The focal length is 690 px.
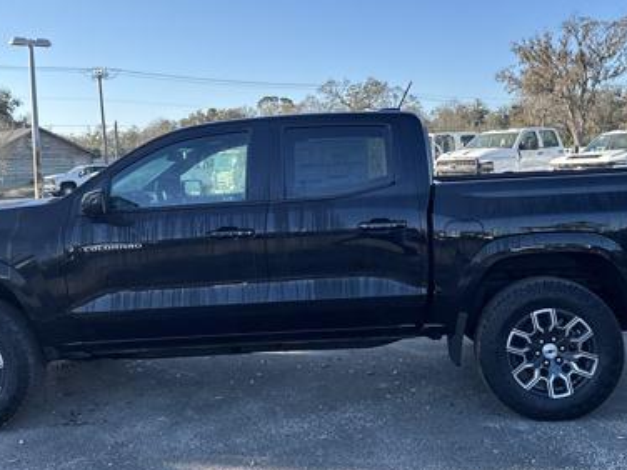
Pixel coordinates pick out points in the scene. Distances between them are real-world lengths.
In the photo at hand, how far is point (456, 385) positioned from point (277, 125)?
2.25m

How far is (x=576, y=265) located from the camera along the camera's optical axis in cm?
436

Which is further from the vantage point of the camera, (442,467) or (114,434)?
(114,434)

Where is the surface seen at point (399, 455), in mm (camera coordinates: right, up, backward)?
(484, -1233, -3925)

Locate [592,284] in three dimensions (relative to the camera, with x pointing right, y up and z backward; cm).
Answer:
(183, -32, -446)

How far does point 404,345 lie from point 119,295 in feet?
8.84

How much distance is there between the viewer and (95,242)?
431cm

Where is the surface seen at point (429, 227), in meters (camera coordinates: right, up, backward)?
(0.72, 0.05, -4.24)

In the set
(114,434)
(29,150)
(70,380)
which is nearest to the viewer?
(114,434)

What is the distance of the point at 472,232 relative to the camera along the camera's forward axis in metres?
4.19

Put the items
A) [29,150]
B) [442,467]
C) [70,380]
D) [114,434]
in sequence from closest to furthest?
1. [442,467]
2. [114,434]
3. [70,380]
4. [29,150]

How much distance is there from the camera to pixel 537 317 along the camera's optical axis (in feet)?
13.9

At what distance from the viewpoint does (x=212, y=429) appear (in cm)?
444

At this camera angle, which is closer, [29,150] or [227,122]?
[227,122]

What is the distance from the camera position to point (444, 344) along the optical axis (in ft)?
19.9

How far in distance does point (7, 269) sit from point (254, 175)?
1596mm

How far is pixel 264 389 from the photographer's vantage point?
16.8 feet

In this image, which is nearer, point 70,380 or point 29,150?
point 70,380

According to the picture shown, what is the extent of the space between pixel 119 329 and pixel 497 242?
7.86ft

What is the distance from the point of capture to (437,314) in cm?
436

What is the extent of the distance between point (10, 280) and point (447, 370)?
10.3 ft

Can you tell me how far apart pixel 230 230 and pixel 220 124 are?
2.36 ft

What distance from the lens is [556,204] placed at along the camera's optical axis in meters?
4.15
